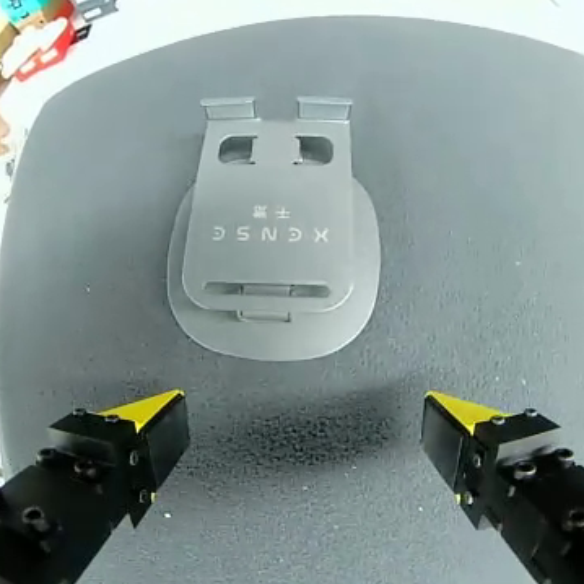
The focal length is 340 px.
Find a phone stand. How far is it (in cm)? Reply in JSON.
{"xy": [270, 241], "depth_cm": 11.6}
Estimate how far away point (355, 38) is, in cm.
16.4
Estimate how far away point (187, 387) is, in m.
0.119
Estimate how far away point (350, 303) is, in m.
0.128
